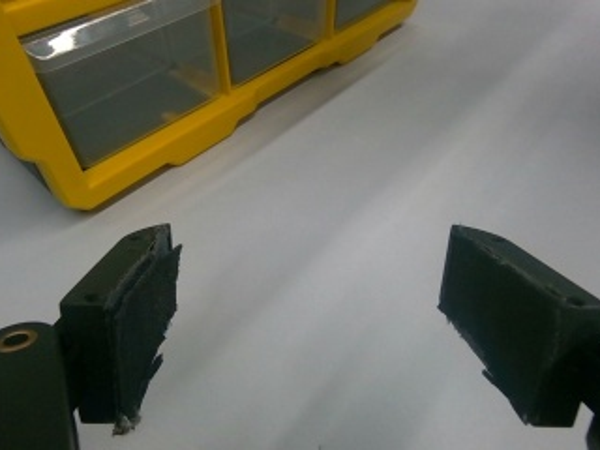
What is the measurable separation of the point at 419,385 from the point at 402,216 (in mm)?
103

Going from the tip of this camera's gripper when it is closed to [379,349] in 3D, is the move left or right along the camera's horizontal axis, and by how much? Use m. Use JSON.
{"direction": "right", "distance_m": 0.035}

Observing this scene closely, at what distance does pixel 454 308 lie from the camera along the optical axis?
10.2 centimetres

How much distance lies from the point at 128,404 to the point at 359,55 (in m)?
0.380

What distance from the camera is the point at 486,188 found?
0.272 m

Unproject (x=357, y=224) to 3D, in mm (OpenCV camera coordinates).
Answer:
(34, -1, 249)

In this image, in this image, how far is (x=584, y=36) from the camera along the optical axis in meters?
0.415

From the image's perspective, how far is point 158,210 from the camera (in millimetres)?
253

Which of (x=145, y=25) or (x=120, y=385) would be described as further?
(x=145, y=25)

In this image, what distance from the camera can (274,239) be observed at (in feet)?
0.788

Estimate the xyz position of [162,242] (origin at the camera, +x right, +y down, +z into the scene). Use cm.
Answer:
(-3.0, 0.4, 8.7)

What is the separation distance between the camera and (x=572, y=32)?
422 mm

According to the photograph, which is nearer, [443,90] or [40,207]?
[40,207]

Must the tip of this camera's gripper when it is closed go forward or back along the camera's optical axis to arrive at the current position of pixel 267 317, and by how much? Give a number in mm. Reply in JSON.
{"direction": "forward", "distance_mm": 92}

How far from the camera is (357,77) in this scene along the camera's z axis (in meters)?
0.361

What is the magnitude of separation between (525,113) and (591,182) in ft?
0.264

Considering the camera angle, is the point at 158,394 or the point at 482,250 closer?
the point at 482,250

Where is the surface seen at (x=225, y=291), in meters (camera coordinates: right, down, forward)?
(-0.040, 0.036, 0.216)

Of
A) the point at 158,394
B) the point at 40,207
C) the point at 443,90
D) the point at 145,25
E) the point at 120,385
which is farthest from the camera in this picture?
the point at 443,90

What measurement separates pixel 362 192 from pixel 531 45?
27.1 cm

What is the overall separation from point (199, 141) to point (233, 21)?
0.083 metres

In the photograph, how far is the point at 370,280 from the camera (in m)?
0.222

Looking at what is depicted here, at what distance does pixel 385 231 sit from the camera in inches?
9.66

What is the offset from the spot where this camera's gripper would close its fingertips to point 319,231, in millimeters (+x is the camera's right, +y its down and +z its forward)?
(9, -4, 131)

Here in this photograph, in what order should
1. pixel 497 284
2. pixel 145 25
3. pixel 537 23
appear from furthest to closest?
pixel 537 23 > pixel 145 25 > pixel 497 284

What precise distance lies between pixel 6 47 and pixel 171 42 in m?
0.092

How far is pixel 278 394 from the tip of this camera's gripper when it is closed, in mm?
97
